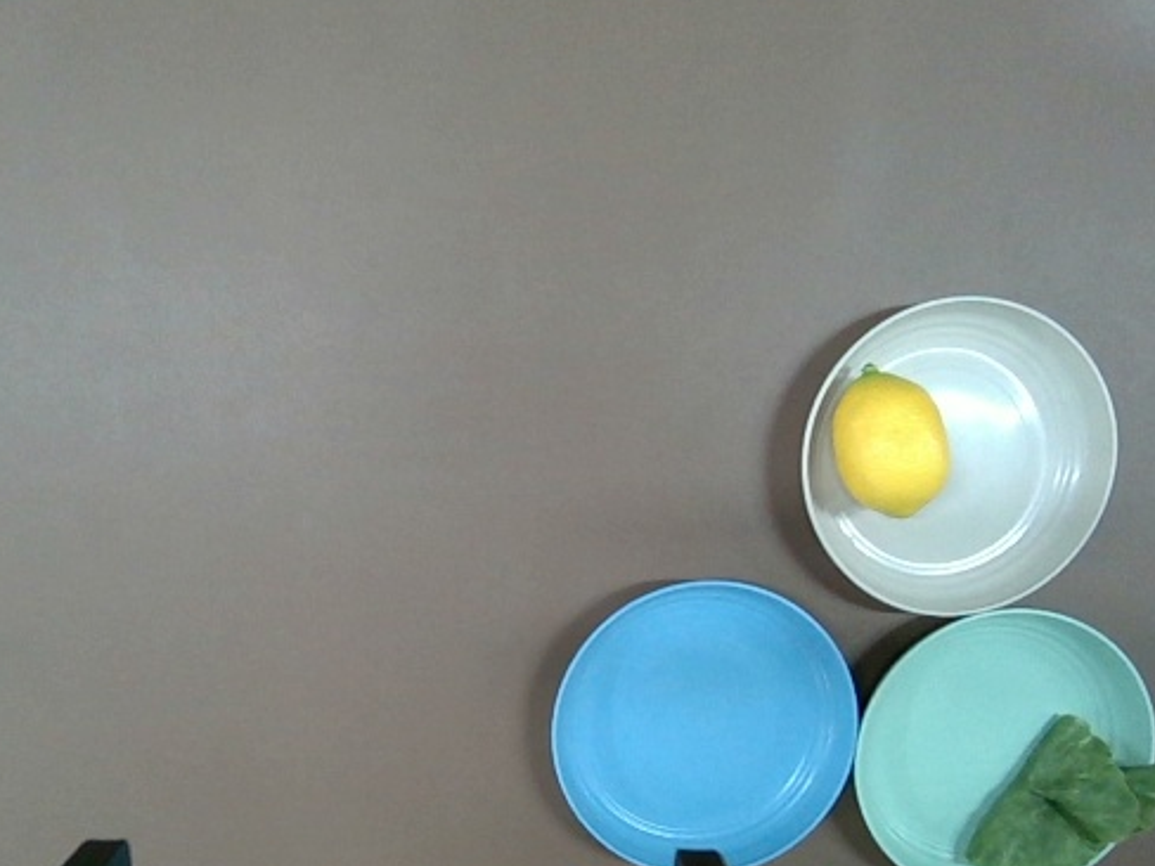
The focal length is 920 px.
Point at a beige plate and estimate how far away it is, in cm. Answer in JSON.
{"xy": [1026, 538], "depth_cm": 58.5}
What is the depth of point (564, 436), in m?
0.586
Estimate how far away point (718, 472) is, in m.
0.590
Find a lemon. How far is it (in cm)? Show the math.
Location: (893, 443)
Edge pixels: (866, 505), (914, 384)
Size in the image = √((914 − 866)² + (505 − 384)²) = 130 px
Real size ≈ 7.5 cm
Depth = focal length × real size ÷ size in the image = 920 × 7.5 ÷ 130 = 53.1 cm
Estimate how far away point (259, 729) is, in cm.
61.1
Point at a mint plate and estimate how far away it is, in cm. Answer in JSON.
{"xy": [955, 748], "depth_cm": 61.0}
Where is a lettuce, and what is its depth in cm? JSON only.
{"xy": [1068, 796], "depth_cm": 60.0}
